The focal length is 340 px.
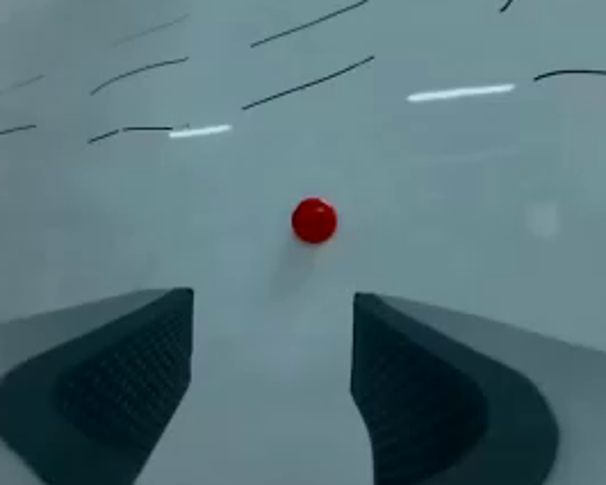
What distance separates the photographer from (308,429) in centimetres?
23.7

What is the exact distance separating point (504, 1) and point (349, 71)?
13.8cm

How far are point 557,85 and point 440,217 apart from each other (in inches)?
4.99

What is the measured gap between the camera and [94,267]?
28.3 cm

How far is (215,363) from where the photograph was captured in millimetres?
254

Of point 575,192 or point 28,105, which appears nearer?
point 575,192

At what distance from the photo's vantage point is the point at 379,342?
0.10 meters

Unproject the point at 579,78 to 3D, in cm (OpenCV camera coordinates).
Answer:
(20.1, -9.9, 19.2)

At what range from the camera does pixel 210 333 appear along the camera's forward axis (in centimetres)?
25.5

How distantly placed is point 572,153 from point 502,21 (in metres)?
0.11

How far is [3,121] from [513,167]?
21.86 inches

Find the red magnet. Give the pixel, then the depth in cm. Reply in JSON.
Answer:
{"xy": [315, 222], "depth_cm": 23.3}

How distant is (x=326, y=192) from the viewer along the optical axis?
9.32 inches

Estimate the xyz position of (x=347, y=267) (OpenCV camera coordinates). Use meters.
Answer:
(0.029, 0.017, 0.233)

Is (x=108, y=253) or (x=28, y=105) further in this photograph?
(x=28, y=105)

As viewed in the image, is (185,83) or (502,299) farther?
(185,83)

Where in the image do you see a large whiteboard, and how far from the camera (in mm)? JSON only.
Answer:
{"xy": [516, 144], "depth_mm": 207}

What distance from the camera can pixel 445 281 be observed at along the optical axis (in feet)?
0.72

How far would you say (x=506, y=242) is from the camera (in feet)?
0.69
